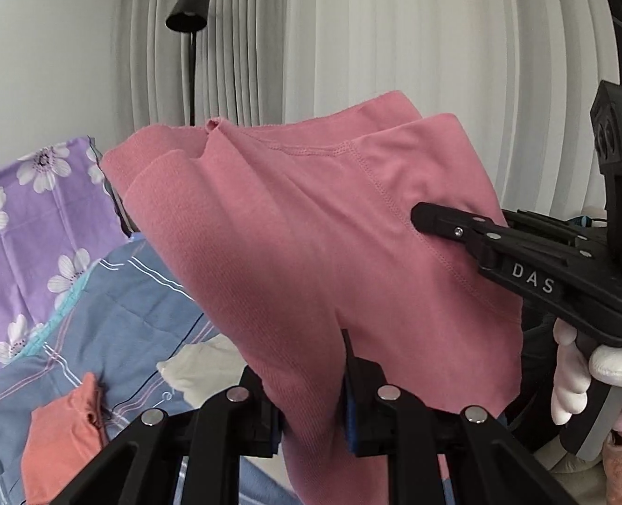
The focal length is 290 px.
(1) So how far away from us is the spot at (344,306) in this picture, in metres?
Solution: about 0.130 m
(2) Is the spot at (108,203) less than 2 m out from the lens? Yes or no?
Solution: yes
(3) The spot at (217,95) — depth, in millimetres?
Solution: about 840 mm
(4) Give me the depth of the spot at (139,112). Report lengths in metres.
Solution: about 0.976 m
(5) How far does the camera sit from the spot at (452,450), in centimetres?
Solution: about 5.7 cm
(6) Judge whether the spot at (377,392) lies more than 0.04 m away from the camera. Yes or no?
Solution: yes
